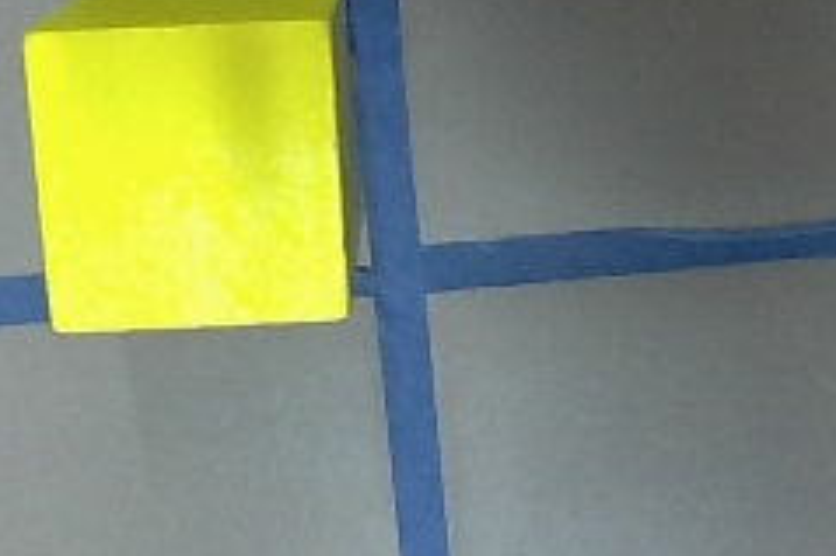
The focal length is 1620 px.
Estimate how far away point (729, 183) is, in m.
0.321
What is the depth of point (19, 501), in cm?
32.7
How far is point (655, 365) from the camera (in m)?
0.327
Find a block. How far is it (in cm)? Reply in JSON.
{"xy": [187, 117], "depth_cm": 26.3}
